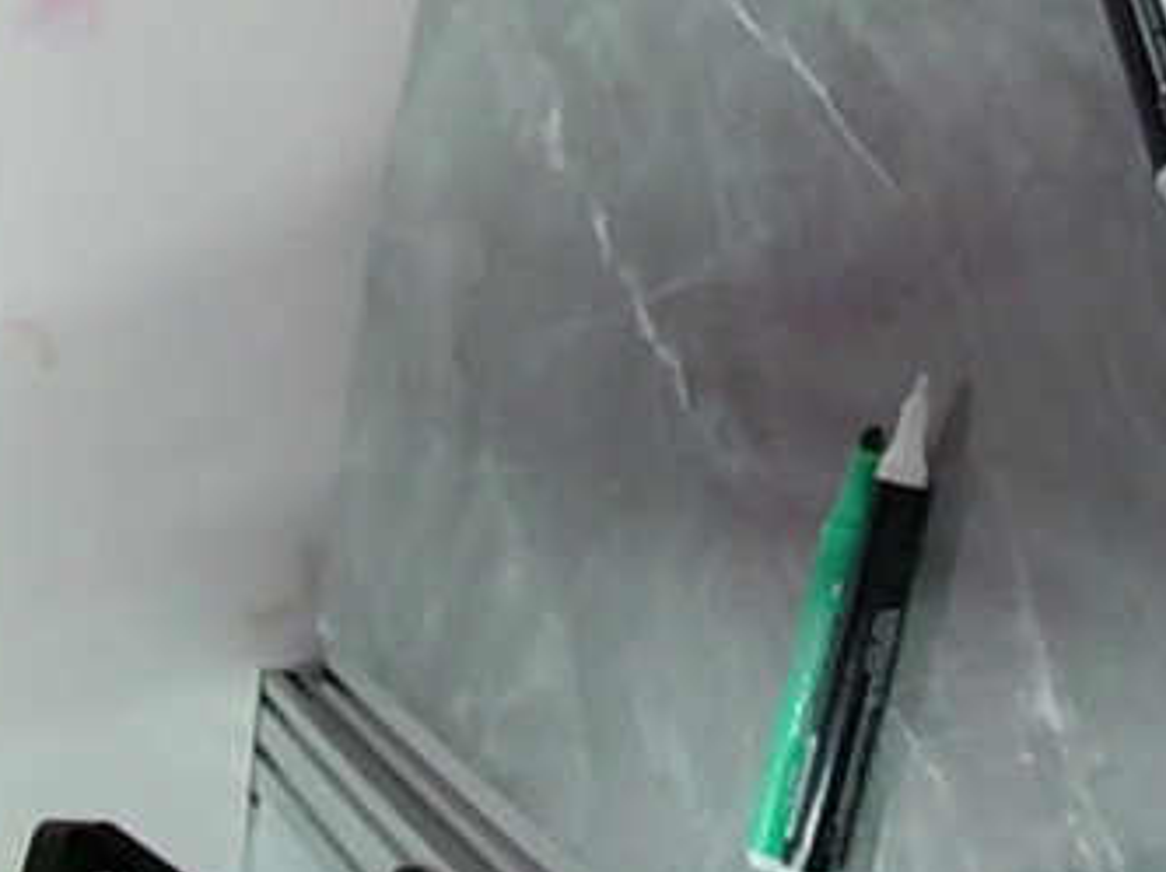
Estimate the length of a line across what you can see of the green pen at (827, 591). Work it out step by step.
Real size ≈ 12.0 cm
Edges: (763, 871), (865, 431)
Size in pixels = √((865 − 763)² + (871 − 431)²) = 452 px
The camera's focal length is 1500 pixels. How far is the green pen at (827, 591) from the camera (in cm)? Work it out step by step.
Distance from the camera = focal length × real size ÷ size in pixels = 1500 × 12.0 ÷ 452 = 39.8 cm
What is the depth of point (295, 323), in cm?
73.0
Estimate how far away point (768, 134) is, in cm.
44.3
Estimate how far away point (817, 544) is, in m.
0.381
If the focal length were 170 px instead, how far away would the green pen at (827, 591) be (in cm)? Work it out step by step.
Distance from the camera = focal length × real size ÷ size in pixels = 170 × 12.0 ÷ 452 = 4.5 cm
